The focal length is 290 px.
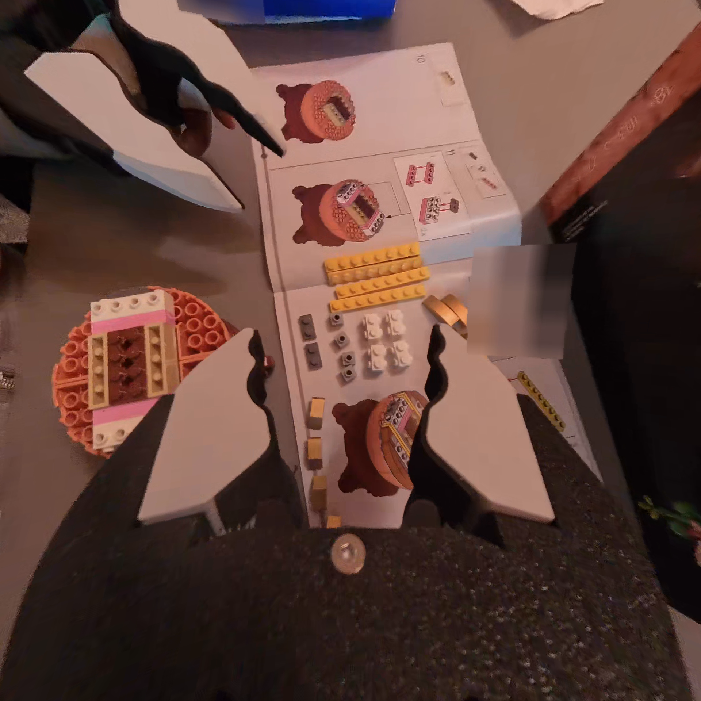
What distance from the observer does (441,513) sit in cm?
7.0

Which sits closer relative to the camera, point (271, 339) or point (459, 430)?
point (459, 430)

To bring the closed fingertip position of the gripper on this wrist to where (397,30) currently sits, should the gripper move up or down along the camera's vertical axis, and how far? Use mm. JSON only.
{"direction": "up", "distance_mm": 262}

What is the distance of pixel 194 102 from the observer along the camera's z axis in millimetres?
173

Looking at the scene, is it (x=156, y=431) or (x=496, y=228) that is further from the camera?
(x=496, y=228)

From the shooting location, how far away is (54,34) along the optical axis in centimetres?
12.9

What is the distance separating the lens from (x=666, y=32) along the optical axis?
0.831ft

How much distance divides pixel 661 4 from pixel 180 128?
1.387 feet

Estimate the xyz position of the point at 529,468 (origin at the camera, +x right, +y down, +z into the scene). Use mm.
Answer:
(41, 27, 67)

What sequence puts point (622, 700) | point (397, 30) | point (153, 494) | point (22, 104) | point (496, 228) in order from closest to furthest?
point (622, 700), point (153, 494), point (22, 104), point (496, 228), point (397, 30)

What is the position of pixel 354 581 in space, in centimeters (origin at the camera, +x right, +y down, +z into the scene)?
(0.1, 3.6, 4.6)

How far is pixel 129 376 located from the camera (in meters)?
0.12

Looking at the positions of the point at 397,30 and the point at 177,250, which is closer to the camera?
the point at 177,250

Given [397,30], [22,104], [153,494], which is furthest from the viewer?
[397,30]

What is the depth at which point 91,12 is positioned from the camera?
0.449 ft

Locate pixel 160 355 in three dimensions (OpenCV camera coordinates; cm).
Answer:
(-8.3, 0.2, 12.9)

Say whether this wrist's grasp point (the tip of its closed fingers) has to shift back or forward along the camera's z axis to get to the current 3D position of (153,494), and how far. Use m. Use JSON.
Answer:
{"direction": "back", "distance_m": 0.082}

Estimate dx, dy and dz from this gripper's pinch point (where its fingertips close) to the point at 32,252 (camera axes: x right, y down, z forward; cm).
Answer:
(-22.0, -5.8, 6.2)

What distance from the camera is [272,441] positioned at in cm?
7.3

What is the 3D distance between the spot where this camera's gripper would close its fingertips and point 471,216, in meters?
0.13

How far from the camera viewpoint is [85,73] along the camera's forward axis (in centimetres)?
12.7

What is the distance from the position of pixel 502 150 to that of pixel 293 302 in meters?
0.20

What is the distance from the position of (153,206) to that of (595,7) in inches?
16.16

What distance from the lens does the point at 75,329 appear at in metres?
0.14

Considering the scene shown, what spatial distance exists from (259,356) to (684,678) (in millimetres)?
125

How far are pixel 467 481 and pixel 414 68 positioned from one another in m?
0.32

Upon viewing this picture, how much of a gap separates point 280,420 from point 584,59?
1.244 feet
